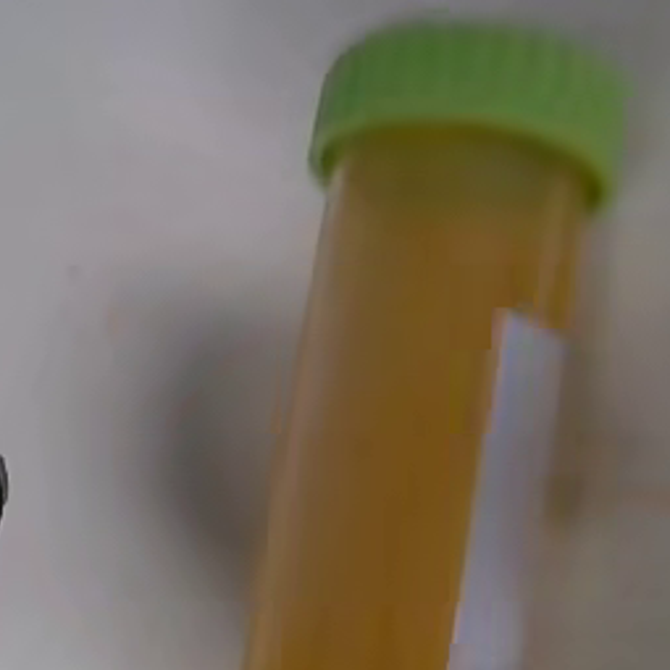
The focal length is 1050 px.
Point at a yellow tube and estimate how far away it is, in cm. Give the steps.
Location: (429, 603)
Edges: (272, 512), (524, 548)
Size in the image = √((524 − 272)² + (548 − 512)²) = 255 px
Physical size ≈ 2.8 cm
Depth = focal length × physical size / size in the image = 1050 × 2.8 / 255 = 11.5 cm
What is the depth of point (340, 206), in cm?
12.6
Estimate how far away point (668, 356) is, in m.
0.129
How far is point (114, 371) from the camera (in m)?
0.149
